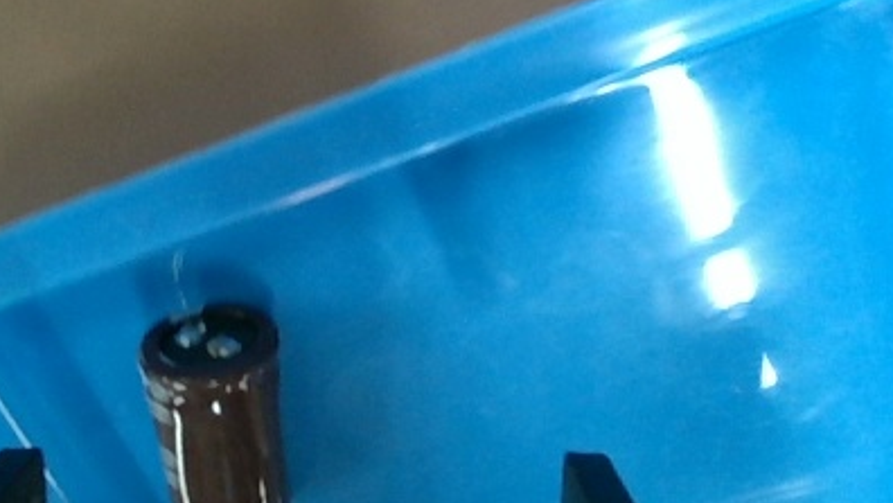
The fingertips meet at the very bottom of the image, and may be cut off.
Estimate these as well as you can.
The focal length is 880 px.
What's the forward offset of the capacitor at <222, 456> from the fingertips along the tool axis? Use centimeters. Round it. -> 2 centimeters.
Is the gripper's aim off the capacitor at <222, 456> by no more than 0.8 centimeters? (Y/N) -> N.
